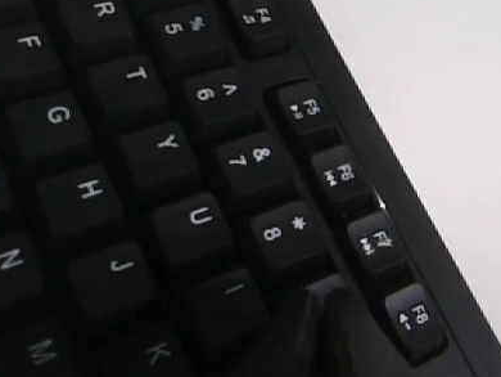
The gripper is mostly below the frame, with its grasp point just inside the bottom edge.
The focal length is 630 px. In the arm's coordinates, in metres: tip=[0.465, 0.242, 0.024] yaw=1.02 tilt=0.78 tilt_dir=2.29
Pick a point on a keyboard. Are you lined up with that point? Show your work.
Keyboard: at (147, 152)
Going straight down, the gripper lands at: (298, 376)
Error right in the image: about -0.035 m
Error up in the image: about 0.046 m
Image right, in the arm's axes = (cos(yaw), sin(yaw)) = (cos(1.02), sin(1.02)) = (0.523, 0.852)
Image up, in the arm's axes = (-sin(yaw), cos(yaw)) = (-0.852, 0.523)
Move = error right * image right + error up * image up = -0.035 * (0.523, 0.852) + 0.046 * (-0.852, 0.523) = (-0.057, -0.006) m
Target = tip + move = (0.465, 0.242) + (-0.057, -0.006) = (0.408, 0.236) m
Length of the move = sqrt((-0.057)^2 + (-0.006)^2) = 0.057 m
Lined up (within 0.02 m)? 0.057 >= 0.02, so no
